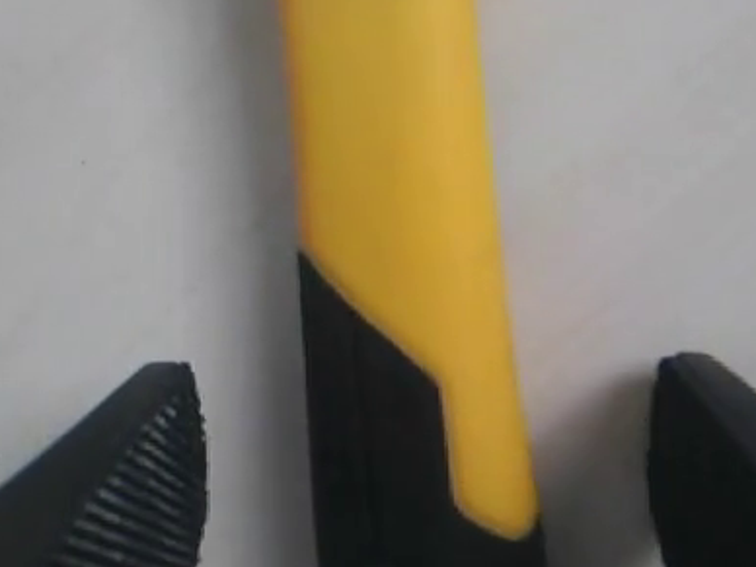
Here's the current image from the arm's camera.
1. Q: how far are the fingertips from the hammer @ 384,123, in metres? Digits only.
0.040
